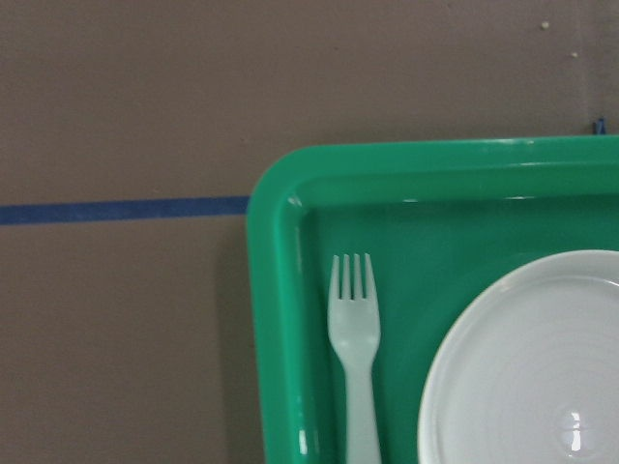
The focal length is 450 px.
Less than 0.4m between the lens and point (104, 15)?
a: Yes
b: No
a
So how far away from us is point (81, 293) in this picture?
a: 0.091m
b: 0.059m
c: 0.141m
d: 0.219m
d
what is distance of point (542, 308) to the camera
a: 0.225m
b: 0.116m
a
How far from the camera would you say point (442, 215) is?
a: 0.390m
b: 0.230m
b
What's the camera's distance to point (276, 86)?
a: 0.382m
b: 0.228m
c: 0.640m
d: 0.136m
b
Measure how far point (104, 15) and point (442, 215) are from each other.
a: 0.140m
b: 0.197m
b
